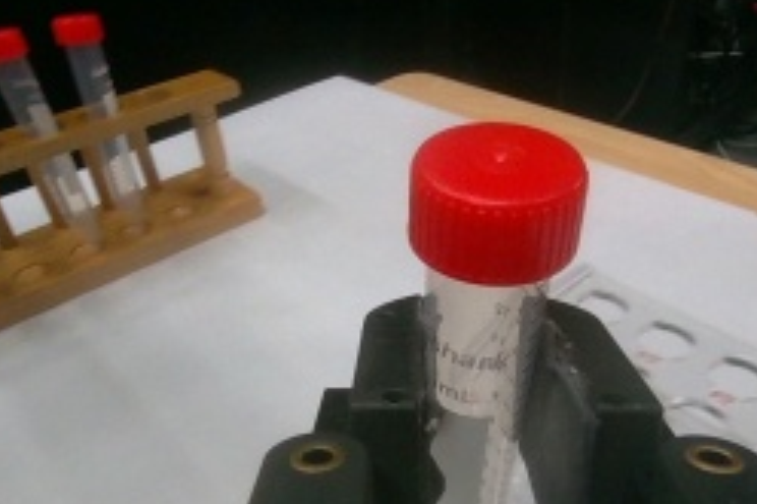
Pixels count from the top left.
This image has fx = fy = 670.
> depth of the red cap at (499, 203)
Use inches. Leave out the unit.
2.3
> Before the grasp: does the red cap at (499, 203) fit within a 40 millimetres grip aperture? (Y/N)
Y
